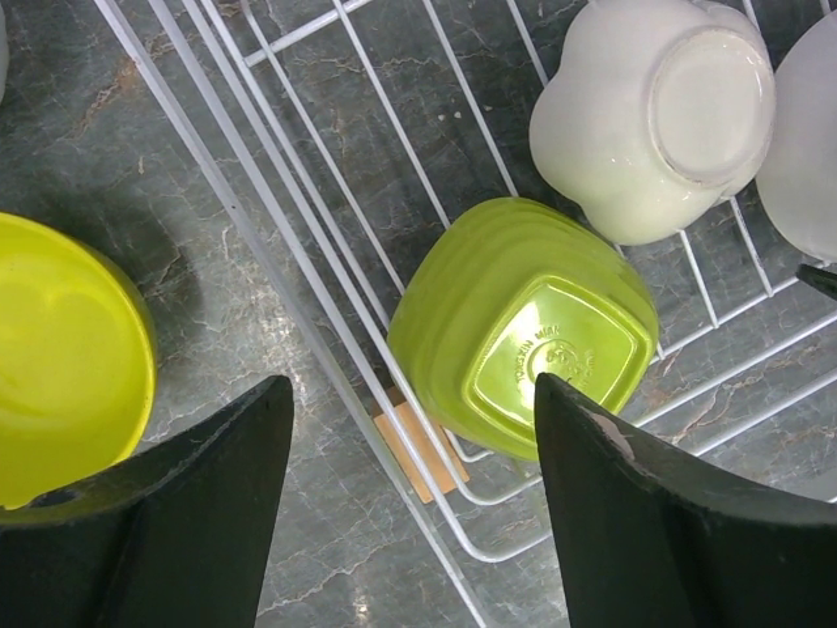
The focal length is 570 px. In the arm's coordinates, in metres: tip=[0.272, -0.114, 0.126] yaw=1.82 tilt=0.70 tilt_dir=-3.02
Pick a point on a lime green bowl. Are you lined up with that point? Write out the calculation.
Lime green bowl: at (526, 301)
Going straight down, the gripper lands at: (392, 323)
Error right in the image: about 0.043 m
Error up in the image: about 0.014 m
Image right, in the arm's axes = (cos(yaw), sin(yaw)) = (cos(1.82), sin(1.82)) = (-0.247, 0.969)
Image up, in the arm's axes = (-sin(yaw), cos(yaw)) = (-0.969, -0.247)
Move = error right * image right + error up * image up = 0.043 * (-0.247, 0.969) + 0.014 * (-0.969, -0.247) = (-0.024, 0.038) m
Target = tip + move = (0.272, -0.114) + (-0.024, 0.038) = (0.248, -0.076) m
Length of the move = sqrt((-0.024)^2 + 0.038^2) = 0.045 m
Lined up (within 0.02 m)? 0.045 >= 0.02, so no
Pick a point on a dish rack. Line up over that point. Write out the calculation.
Dish rack: at (256, 136)
Going straight down, the gripper lands at: (392, 323)
Error right in the image: about -0.055 m
Error up in the image: about 0.076 m
Image right, in the arm's axes = (cos(yaw), sin(yaw)) = (cos(1.82), sin(1.82)) = (-0.247, 0.969)
Image up, in the arm's axes = (-sin(yaw), cos(yaw)) = (-0.969, -0.247)
Move = error right * image right + error up * image up = -0.055 * (-0.247, 0.969) + 0.076 * (-0.969, -0.247) = (-0.060, -0.072) m
Target = tip + move = (0.272, -0.114) + (-0.060, -0.072) = (0.212, -0.186) m
Length of the move = sqrt((-0.060)^2 + (-0.072)^2) = 0.094 m
Lined up before the move (within 0.02 m)? 0.094 >= 0.02, so no
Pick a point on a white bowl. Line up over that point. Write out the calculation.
White bowl: at (653, 111)
Going straight down, the gripper lands at: (392, 323)
Error right in the image: about 0.087 m
Error up in the image: about 0.077 m
Image right, in the arm's axes = (cos(yaw), sin(yaw)) = (cos(1.82), sin(1.82)) = (-0.247, 0.969)
Image up, in the arm's axes = (-sin(yaw), cos(yaw)) = (-0.969, -0.247)
Move = error right * image right + error up * image up = 0.087 * (-0.247, 0.969) + 0.077 * (-0.969, -0.247) = (-0.096, 0.065) m
Target = tip + move = (0.272, -0.114) + (-0.096, 0.065) = (0.176, -0.049) m
Length of the move = sqrt((-0.096)^2 + 0.065^2) = 0.116 m
Lined up before the move (within 0.02 m)? 0.116 >= 0.02, so no
